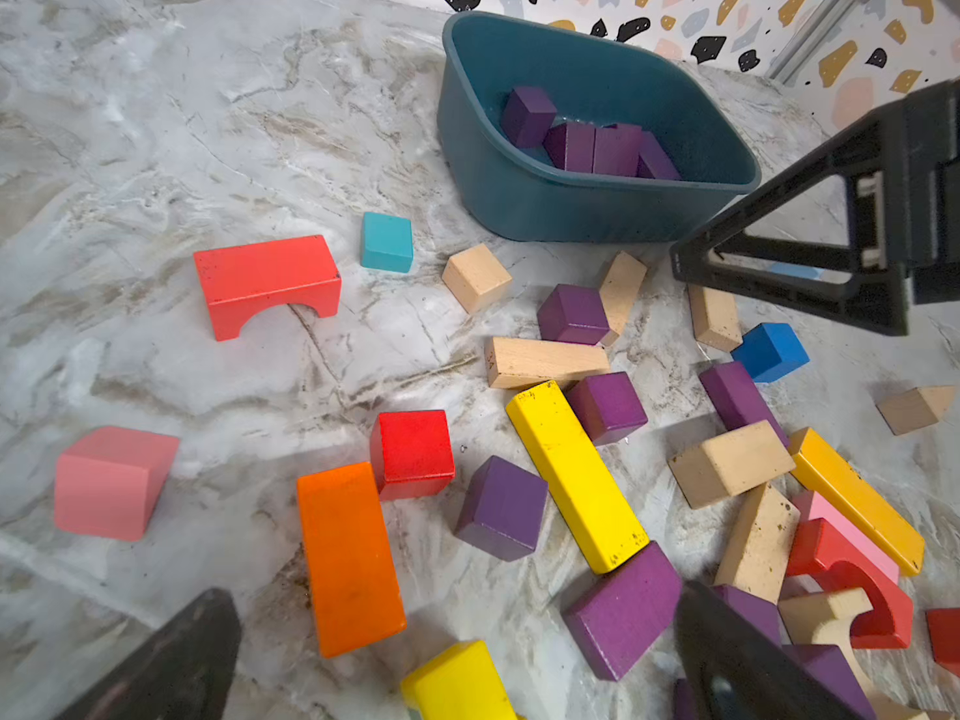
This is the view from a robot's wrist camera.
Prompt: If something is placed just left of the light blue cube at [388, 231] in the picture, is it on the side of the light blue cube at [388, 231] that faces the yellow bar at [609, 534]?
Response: no

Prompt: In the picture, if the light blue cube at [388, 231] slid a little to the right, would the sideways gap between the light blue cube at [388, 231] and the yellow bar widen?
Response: no

